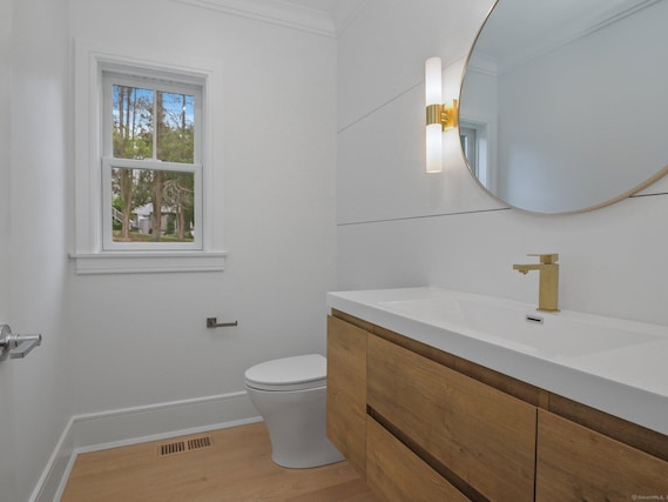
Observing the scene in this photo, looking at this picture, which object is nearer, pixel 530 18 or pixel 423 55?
pixel 530 18

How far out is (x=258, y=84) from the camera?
222 cm

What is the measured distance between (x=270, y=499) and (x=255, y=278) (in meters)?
1.13

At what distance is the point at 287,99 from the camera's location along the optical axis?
230 centimetres

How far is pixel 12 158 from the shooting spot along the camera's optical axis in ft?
3.66

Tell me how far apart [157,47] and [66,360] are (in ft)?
5.60

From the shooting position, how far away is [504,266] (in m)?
1.27

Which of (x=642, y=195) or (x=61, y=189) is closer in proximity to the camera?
(x=642, y=195)

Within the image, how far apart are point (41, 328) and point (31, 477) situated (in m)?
0.52

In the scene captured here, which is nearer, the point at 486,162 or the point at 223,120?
the point at 486,162

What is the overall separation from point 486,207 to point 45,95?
176cm

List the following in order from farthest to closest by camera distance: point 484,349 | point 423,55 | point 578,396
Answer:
point 423,55 > point 484,349 > point 578,396

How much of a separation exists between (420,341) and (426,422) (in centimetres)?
18

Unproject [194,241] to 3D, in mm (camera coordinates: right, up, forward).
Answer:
(-844, 57, 2207)

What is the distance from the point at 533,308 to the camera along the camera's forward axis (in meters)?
1.10

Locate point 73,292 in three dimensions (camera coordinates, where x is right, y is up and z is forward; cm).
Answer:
(-134, -21, 185)

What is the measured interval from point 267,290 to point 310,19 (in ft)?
5.62

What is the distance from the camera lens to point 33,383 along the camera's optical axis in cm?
132

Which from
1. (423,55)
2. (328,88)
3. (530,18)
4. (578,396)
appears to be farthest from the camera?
(328,88)

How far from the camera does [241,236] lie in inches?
86.2

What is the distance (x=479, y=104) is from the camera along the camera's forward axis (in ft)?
4.46

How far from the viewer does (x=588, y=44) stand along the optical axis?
3.36 feet

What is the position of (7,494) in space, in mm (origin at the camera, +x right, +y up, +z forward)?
(-612, -455, 671)
